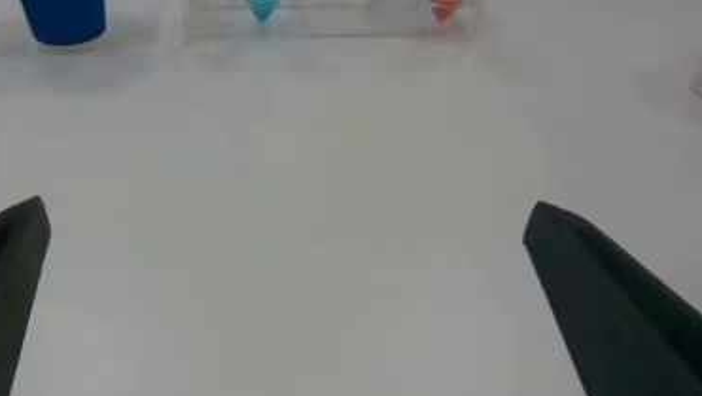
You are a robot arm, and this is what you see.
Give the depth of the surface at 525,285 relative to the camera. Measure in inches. 12.6 inches
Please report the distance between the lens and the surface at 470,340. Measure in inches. 11.3 inches
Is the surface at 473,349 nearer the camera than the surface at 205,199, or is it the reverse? the surface at 473,349
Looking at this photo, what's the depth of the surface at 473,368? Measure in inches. 10.9 inches
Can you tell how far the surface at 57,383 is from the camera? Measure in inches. 9.4 inches
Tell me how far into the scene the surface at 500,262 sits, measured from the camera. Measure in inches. 13.0 inches
